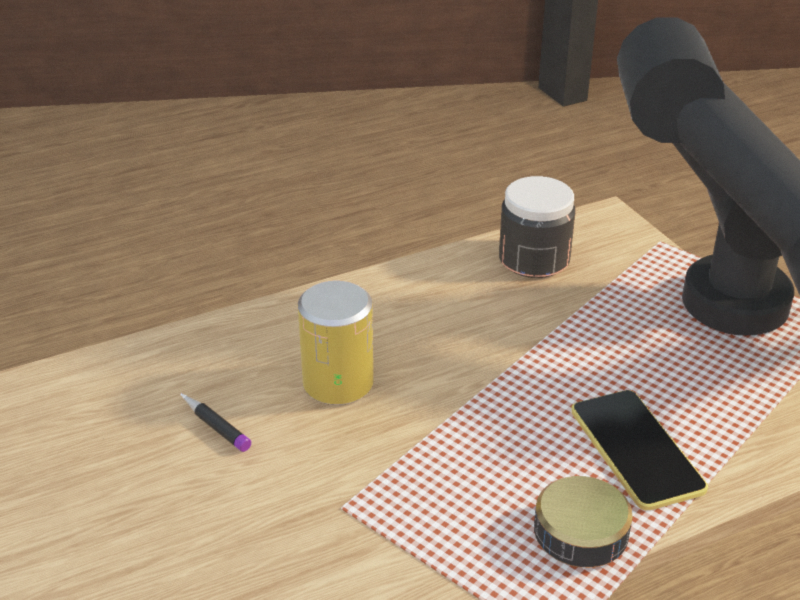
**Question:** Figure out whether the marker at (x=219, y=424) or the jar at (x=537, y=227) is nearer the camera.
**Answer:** the marker

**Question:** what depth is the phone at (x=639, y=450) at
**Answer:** about 1.12 meters

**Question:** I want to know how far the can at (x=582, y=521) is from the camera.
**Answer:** about 1.01 meters

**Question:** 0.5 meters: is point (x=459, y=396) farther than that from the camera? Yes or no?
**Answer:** yes

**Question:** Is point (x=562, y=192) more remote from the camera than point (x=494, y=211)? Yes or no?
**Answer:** no

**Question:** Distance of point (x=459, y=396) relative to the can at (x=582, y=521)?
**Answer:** about 0.23 meters

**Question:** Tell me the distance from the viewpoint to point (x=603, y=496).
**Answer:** about 1.03 meters

